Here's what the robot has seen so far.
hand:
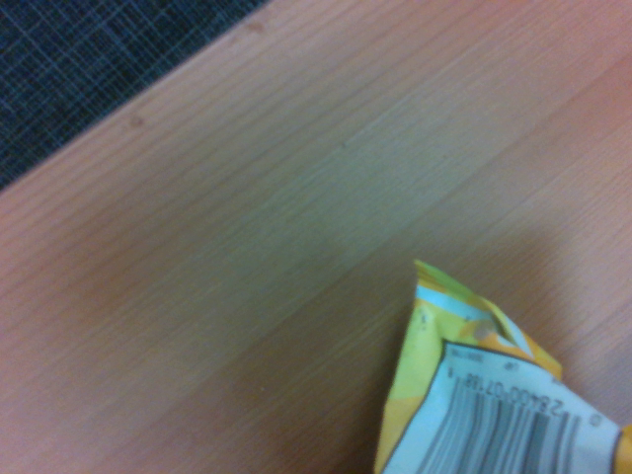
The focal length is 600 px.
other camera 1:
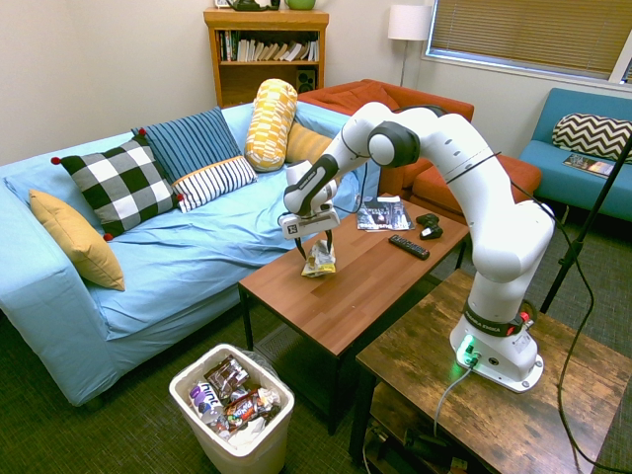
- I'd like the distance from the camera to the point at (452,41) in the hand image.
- 0.160 m
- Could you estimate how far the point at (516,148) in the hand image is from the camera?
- 0.166 m
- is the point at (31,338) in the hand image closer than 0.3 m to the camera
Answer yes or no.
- Yes
